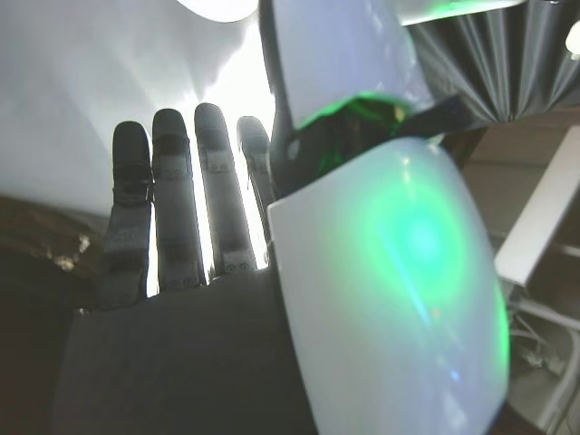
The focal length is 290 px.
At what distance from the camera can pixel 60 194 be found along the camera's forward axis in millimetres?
389

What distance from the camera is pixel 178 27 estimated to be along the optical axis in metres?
0.465

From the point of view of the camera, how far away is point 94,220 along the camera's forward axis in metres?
0.424

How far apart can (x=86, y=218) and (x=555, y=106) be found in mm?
1119

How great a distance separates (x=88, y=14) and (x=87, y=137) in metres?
0.164

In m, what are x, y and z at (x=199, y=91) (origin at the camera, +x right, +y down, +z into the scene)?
(-0.168, -0.245, 0.512)

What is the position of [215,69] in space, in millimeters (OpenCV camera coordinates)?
(-145, -294, 529)

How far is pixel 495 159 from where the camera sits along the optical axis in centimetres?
224.2

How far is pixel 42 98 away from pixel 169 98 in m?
0.172

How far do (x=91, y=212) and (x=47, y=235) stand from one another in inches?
2.46

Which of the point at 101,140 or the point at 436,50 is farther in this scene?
the point at 436,50

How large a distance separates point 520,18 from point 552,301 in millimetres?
1373

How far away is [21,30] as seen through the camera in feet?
1.076

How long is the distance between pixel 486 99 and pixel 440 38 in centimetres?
22.7

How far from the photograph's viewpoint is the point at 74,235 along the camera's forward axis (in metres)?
0.408

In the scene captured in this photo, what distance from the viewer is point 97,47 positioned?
38.6 centimetres

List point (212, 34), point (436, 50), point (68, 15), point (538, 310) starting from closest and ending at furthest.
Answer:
point (68, 15)
point (212, 34)
point (436, 50)
point (538, 310)

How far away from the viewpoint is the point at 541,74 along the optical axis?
28.28 inches

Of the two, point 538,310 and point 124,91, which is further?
point 538,310

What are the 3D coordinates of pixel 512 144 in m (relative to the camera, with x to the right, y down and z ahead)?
(1.735, -0.646, 2.197)

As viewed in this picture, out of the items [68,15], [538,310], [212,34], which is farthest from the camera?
[538,310]

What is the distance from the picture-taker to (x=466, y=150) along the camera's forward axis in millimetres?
2428
